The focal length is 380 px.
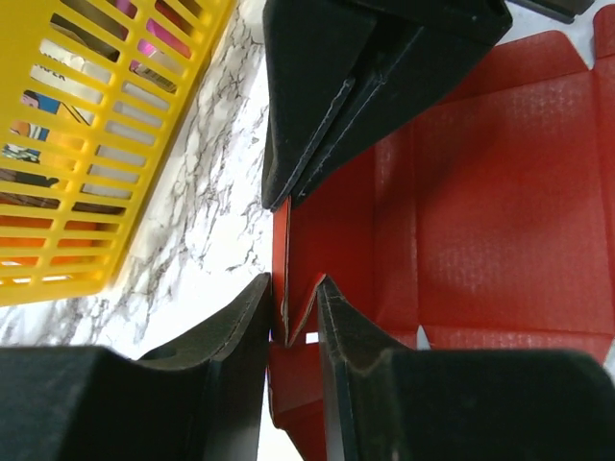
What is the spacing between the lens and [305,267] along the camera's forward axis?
15.3 centimetres

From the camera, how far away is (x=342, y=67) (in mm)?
83

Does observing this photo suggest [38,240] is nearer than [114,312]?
Yes

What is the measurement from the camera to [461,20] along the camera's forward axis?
0.246 ft

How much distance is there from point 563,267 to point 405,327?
0.246 ft

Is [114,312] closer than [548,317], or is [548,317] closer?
[548,317]

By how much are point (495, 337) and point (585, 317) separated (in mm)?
36

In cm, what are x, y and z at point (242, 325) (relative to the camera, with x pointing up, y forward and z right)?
(-2.2, 9.4, -1.7)

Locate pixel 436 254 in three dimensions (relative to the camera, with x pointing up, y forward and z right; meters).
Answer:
(-0.010, 0.186, 0.063)

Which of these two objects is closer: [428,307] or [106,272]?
[428,307]

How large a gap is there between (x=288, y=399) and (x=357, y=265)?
77mm

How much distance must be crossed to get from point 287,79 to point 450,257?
0.430 ft

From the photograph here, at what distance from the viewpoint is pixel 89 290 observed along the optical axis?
0.997ft

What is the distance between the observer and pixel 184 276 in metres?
0.283

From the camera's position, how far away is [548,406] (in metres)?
0.031

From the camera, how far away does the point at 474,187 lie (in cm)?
18.1

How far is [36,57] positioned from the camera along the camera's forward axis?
0.205m
